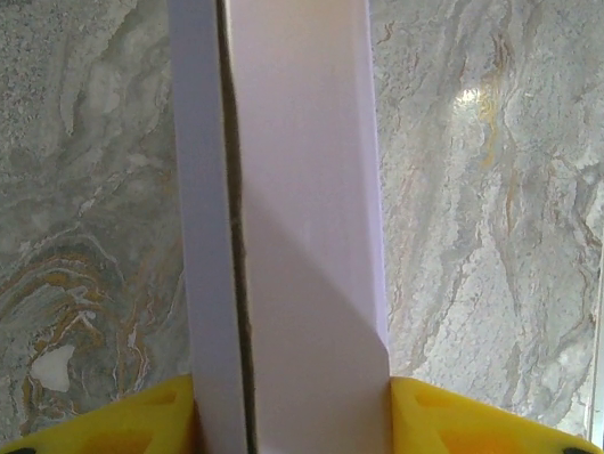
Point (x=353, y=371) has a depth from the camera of 7.9 cm.
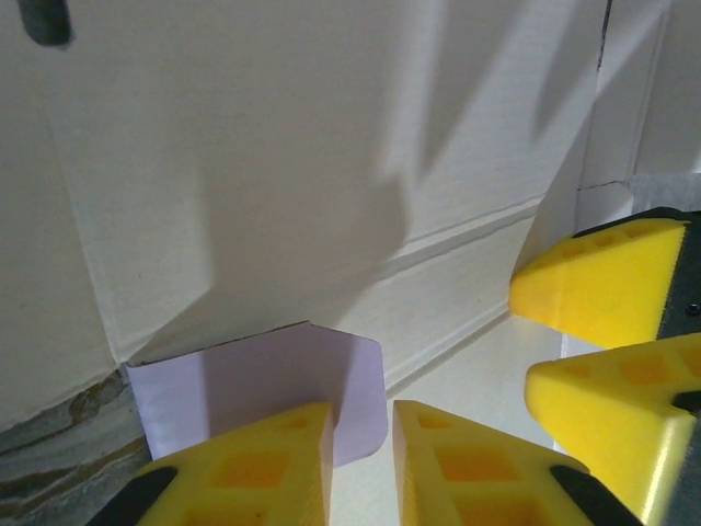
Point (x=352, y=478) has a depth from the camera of 12.7 cm.
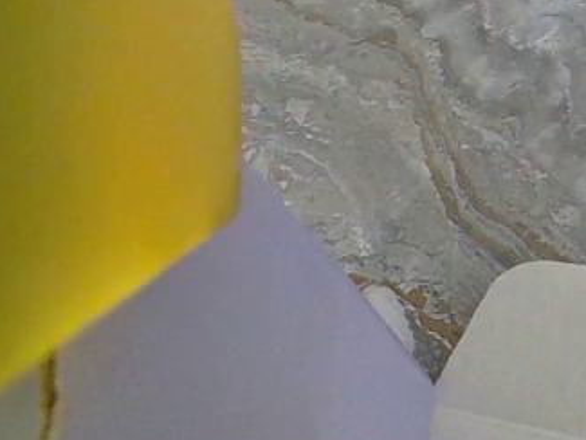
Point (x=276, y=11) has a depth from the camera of 24.6 cm.
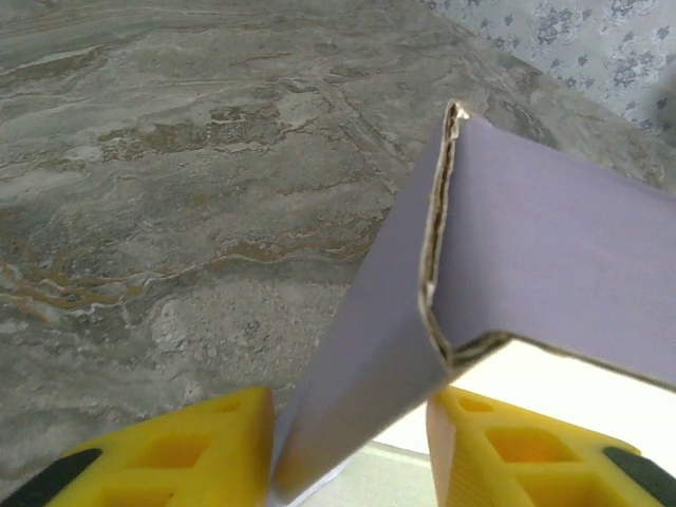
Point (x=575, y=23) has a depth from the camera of 54.1 cm.
